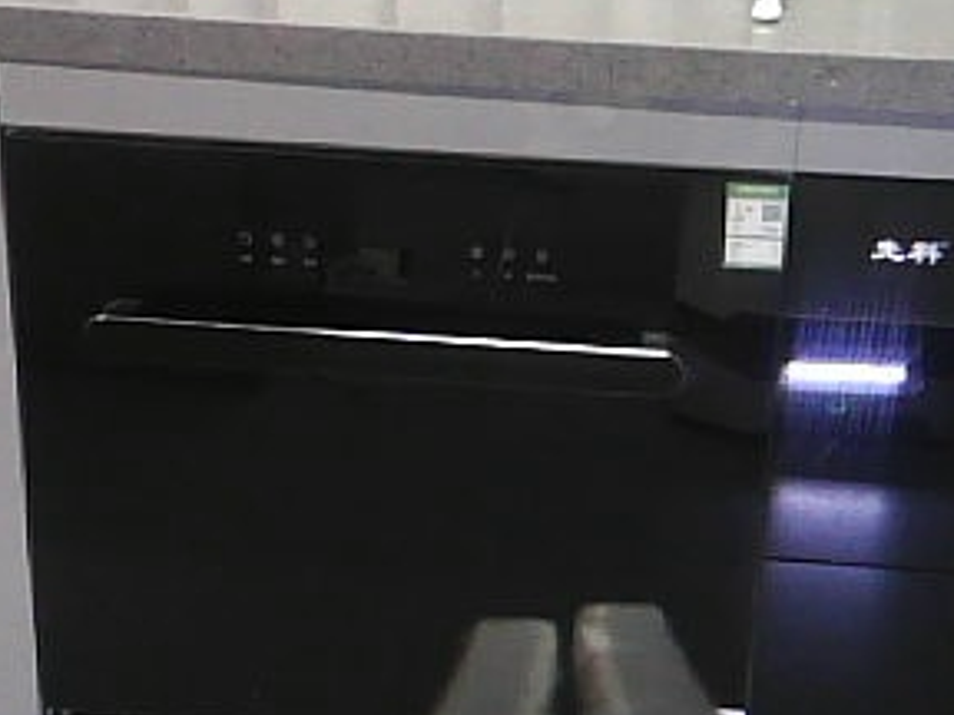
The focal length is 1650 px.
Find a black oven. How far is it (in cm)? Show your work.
Position in the image: (362, 405)
Endpoints: (29, 478), (760, 519)
Apparent size = √((760 − 29)² + (519 − 478)²) = 732 px
Physical size ≈ 57.0 cm
Depth = focal length × physical size / apparent size = 1650 × 57.0 / 732 = 128.5 cm
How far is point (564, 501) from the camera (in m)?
1.28
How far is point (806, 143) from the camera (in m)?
1.17
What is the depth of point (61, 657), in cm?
135.8
